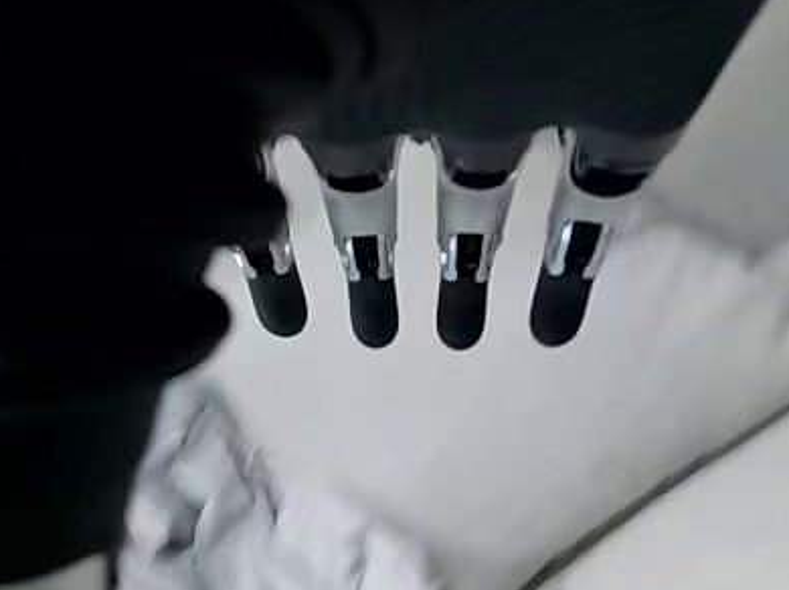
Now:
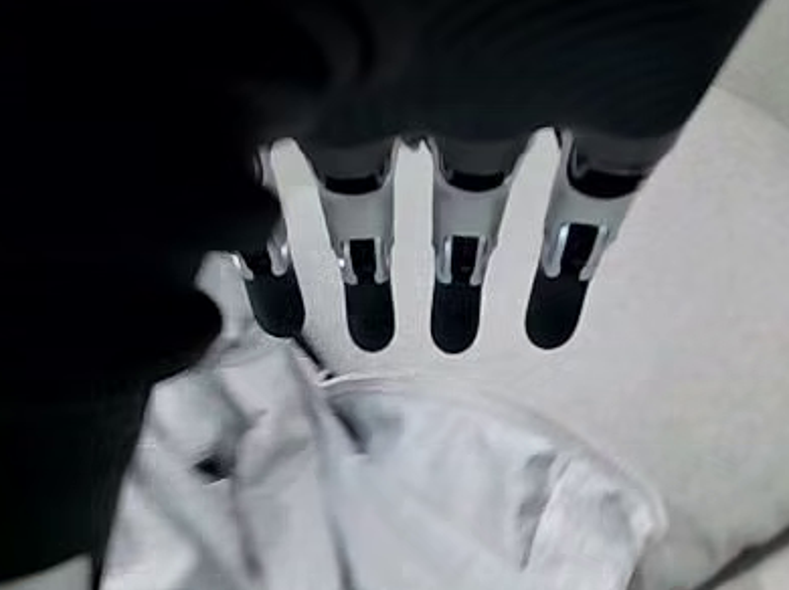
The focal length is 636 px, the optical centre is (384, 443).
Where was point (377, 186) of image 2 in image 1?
on the gripper
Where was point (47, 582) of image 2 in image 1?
on the gripper
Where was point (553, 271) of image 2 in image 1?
on the gripper
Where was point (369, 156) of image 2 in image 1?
on the gripper
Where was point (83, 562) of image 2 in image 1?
on the gripper
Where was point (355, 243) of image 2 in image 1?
on the gripper
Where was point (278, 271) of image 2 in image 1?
on the gripper
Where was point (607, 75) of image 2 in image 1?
on the gripper
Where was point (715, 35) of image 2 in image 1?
on the gripper
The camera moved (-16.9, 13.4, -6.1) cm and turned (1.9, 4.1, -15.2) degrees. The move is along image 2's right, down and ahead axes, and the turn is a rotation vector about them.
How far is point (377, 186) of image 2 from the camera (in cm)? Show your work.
In image 1: it moves with the camera, so can't triangulate
Estimated depth ≈ 14.4 cm
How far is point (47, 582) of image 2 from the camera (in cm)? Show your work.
In image 1: it moves with the camera, so can't triangulate
Estimated depth ≈ 6.4 cm
